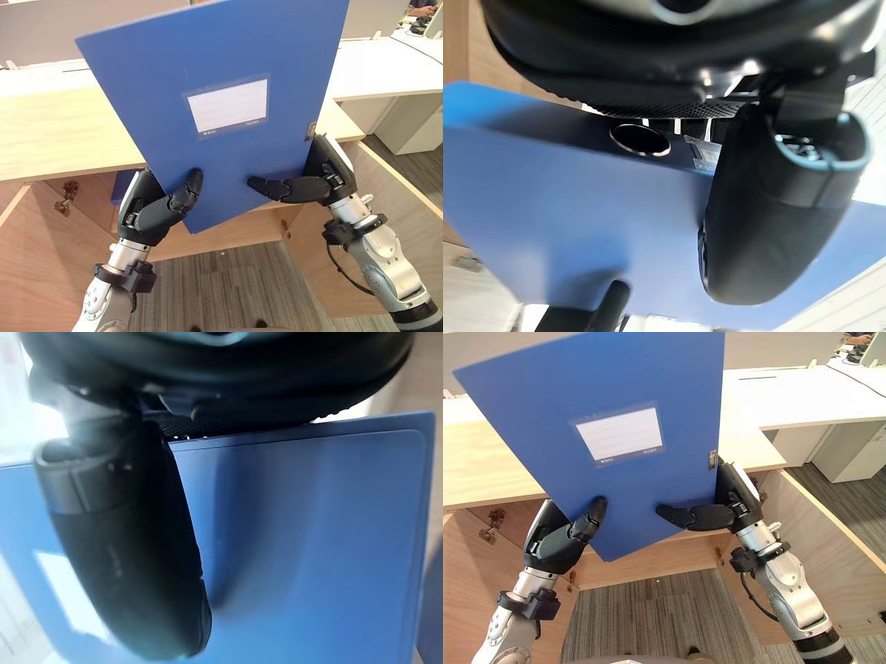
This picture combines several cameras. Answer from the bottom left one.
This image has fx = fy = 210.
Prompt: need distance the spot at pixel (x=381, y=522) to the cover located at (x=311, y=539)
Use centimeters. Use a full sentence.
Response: The vector from the spot at pixel (x=381, y=522) to the cover located at (x=311, y=539) has a length of 2.5 centimetres.

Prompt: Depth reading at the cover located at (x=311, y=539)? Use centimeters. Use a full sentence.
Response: Seen from the camera, the cover located at (x=311, y=539) lies at a depth of 8.5 centimetres.

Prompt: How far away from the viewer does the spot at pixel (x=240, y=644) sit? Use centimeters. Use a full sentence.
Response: The spot at pixel (x=240, y=644) lies at roughly 11.6 centimetres from the camera.

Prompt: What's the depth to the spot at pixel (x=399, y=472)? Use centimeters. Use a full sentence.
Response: The range from the camera to the spot at pixel (x=399, y=472) is 7.0 centimetres.

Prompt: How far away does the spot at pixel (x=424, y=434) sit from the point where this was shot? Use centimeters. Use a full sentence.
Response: Along the camera's viewing axis, the spot at pixel (x=424, y=434) is 6.5 centimetres out.

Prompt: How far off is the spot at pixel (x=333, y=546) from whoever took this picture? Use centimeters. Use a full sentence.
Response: The camera sees the spot at pixel (x=333, y=546) at a depth of 8.3 centimetres.

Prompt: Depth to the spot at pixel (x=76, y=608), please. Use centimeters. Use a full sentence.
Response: Relative to the camera, the spot at pixel (x=76, y=608) sits at a depth of 17.2 centimetres.

